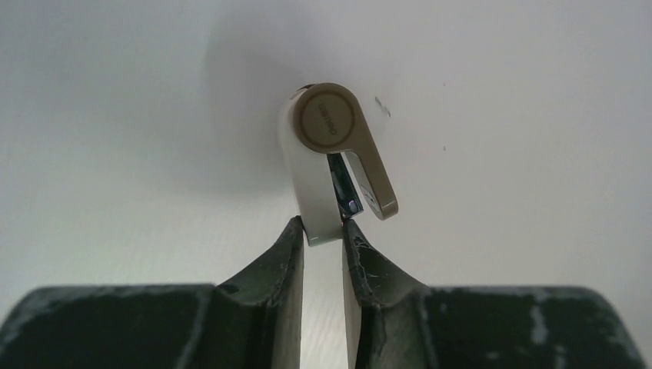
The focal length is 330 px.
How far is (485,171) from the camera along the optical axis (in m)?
0.203

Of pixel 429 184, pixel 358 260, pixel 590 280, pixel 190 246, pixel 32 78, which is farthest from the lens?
pixel 590 280

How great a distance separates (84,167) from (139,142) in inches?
0.94

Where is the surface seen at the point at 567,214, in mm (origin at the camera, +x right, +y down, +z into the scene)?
(172, 19, 236)

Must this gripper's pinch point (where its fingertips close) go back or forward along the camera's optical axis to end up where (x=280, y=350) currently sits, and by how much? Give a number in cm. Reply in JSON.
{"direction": "back", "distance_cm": 9.0}

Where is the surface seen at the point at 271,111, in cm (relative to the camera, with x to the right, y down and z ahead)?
(-2.7, -3.6, 15.5)

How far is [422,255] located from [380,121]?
8.7cm

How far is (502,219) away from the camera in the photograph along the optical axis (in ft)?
0.712

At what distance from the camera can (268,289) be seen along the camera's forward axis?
73 millimetres

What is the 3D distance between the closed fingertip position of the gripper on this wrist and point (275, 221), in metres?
0.030

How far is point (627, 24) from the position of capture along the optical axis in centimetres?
21.4

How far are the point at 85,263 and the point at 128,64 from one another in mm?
87

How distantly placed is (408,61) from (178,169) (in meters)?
0.125

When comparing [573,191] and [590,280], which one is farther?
[590,280]

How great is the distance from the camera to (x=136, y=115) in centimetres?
13.7

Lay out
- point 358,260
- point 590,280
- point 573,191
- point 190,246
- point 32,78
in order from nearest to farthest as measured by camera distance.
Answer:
point 358,260 → point 32,78 → point 190,246 → point 573,191 → point 590,280

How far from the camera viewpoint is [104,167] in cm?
13.8

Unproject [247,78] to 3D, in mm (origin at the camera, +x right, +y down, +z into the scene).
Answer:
(-36, -49, 148)

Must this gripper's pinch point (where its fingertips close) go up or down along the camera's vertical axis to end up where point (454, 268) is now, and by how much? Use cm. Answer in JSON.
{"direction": "down", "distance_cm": 3.5}

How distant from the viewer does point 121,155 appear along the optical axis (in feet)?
0.456

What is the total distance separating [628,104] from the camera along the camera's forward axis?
23.2cm

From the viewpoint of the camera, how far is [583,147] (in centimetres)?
22.7

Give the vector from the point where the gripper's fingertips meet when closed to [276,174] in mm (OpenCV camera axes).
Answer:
(-23, -24, 13)

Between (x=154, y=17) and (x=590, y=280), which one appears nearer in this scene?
(x=154, y=17)

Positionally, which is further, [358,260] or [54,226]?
[54,226]

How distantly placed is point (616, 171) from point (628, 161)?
1.4cm

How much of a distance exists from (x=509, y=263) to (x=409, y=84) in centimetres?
14.5
